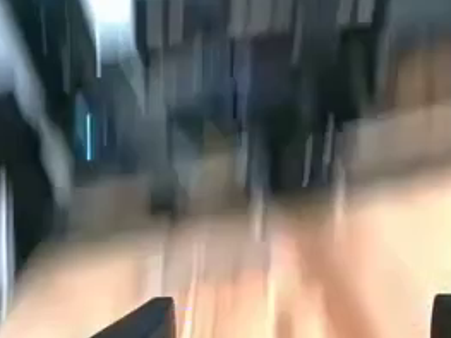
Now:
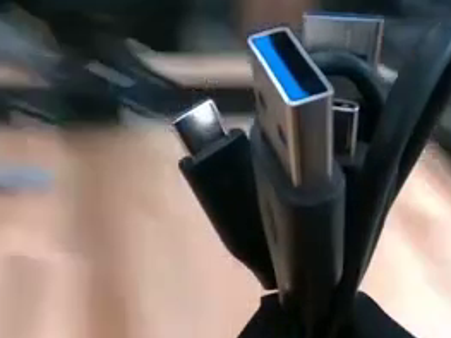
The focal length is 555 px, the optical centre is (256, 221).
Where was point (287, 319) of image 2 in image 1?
on the gripper
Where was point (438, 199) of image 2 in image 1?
out of view
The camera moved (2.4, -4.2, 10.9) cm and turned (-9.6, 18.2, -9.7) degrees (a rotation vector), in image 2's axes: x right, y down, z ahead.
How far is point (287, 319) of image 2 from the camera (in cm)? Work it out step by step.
Match in image 1: it moves with the camera, so can't triangulate
Estimated depth ~ 9.1 cm
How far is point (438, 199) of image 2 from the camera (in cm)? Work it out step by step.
Match in image 1: out of view, so can't triangulate
Estimated depth ~ 50.7 cm
